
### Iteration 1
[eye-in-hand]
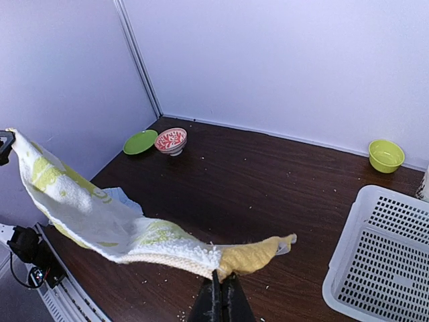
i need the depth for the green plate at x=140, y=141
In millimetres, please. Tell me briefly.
873 millimeters from the camera.


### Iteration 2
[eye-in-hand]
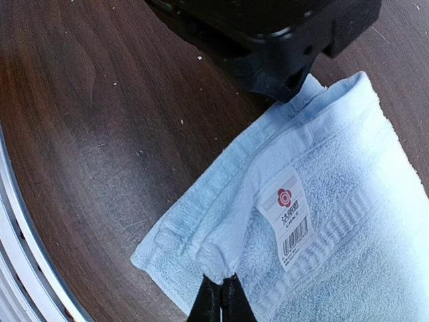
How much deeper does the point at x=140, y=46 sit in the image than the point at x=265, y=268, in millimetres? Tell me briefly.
Around 27 millimeters deeper.

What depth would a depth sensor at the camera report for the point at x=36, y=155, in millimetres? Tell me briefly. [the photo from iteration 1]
I'd say 161 millimeters.

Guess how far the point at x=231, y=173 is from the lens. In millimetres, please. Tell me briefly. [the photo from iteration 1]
Looks like 652 millimeters.

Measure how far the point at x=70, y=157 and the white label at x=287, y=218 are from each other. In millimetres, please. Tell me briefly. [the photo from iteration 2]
The distance is about 144 millimeters.

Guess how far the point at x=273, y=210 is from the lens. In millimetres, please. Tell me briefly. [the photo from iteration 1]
Looks like 530 millimeters.

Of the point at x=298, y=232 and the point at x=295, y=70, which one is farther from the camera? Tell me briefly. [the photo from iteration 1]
Looks like the point at x=295, y=70.

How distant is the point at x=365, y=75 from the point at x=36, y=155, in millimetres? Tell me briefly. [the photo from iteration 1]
Straight line: 663 millimeters.

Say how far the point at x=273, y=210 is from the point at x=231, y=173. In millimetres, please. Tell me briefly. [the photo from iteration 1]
Around 178 millimeters, point to point.

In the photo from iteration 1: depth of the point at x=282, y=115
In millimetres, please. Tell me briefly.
Roughly 704 millimeters from the viewpoint.

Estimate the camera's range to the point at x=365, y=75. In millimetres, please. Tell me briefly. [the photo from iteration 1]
About 472 millimeters.

